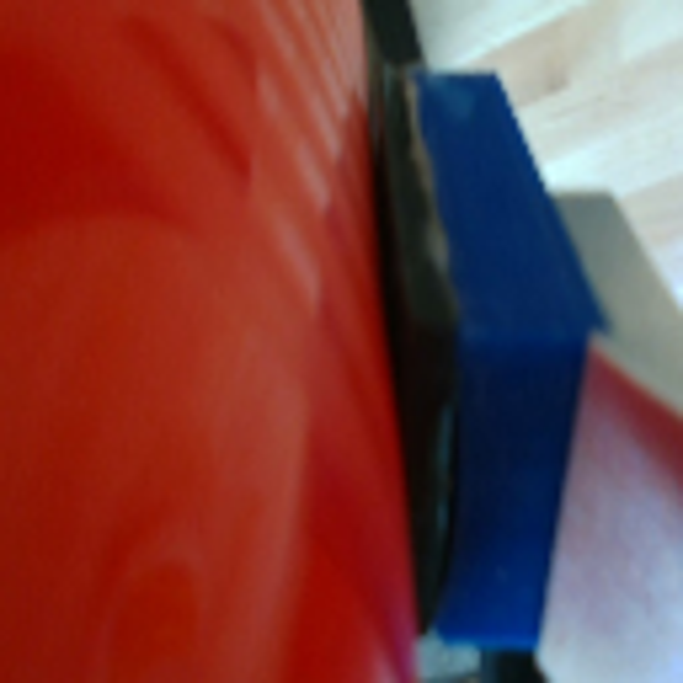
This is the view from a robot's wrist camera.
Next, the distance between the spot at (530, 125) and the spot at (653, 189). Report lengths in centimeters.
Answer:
9.3 cm.
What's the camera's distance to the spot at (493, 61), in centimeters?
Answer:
41.1 cm.
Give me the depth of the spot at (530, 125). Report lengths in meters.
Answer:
0.429 m.
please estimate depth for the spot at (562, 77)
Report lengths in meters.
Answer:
0.413 m.
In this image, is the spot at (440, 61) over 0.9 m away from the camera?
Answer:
No.
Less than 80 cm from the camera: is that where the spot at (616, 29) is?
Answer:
Yes.
